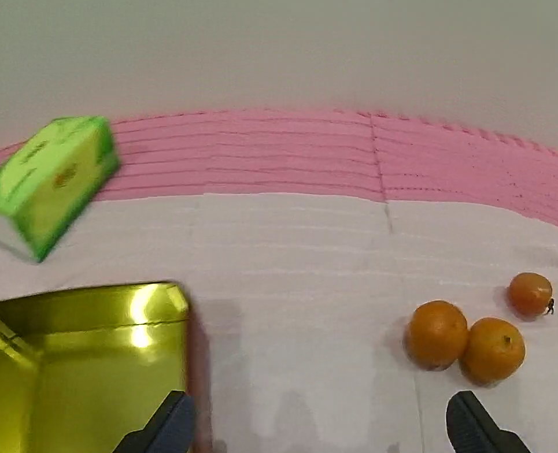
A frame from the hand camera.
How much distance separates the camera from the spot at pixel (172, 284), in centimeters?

About 17.9 cm.

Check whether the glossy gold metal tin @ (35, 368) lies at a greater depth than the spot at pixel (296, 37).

No.

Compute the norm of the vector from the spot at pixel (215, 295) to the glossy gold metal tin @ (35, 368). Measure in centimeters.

About 14.3 cm.

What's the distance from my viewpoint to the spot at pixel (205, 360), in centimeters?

About 19.8 cm.

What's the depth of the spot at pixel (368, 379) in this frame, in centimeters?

About 18.5 cm.

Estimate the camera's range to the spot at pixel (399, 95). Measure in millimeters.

About 360 mm.

